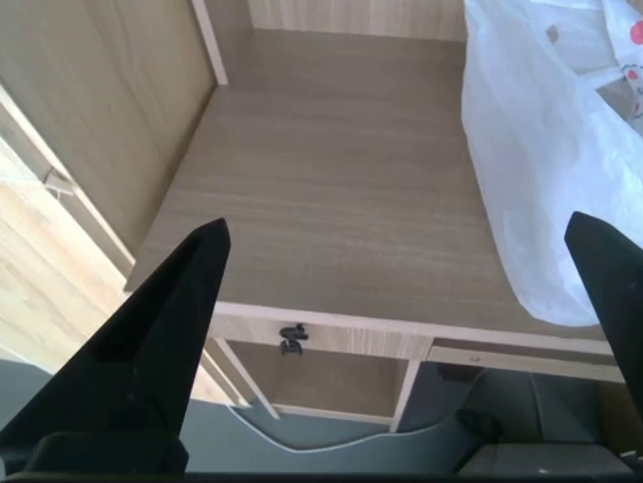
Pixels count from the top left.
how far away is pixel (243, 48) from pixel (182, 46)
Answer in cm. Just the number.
13.8
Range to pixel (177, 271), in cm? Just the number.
10.3
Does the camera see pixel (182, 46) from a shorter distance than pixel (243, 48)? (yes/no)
yes
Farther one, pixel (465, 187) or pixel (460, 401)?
pixel (460, 401)
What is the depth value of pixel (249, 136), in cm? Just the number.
55.2
